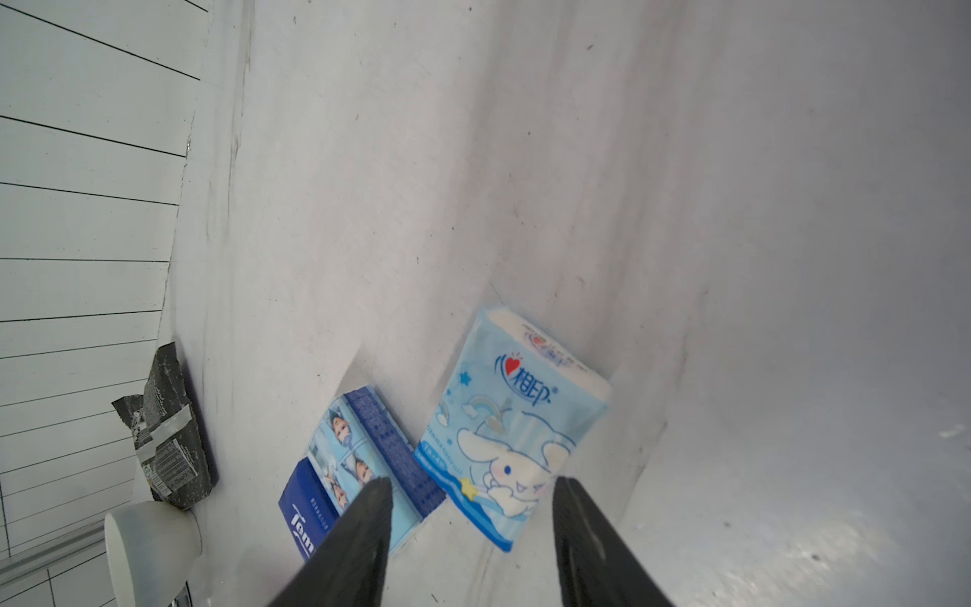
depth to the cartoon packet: 12 centimetres.
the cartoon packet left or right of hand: Right.
